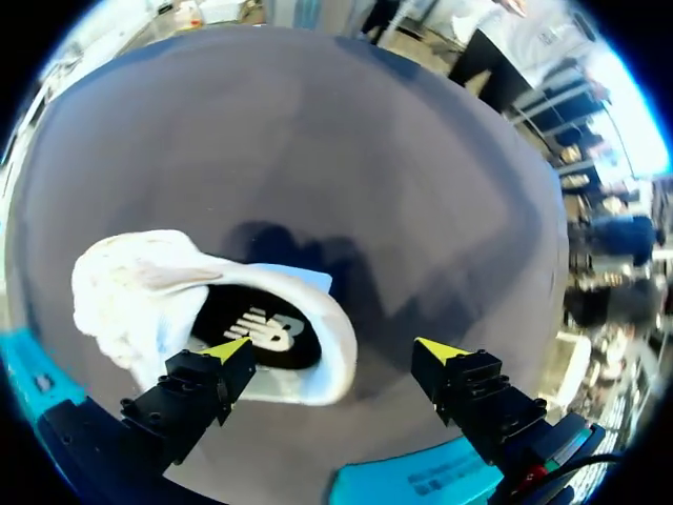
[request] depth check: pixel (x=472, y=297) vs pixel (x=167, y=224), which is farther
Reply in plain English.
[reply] Pixel (x=472, y=297) sits farther back.
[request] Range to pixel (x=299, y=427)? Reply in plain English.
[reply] Estimated at 0.201 m.
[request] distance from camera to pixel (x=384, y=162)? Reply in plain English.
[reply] The depth is 0.228 m.
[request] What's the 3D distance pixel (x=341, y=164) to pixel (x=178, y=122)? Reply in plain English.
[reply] 0.204 m
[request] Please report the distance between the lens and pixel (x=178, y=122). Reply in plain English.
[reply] Roughly 0.176 m.
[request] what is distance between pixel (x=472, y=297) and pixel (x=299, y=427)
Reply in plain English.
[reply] 0.273 m or so.
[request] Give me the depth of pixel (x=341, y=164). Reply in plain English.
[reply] Pixel (x=341, y=164) sits about 0.217 m away.
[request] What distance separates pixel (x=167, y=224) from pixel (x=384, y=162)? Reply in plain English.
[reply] Just about 0.241 m.
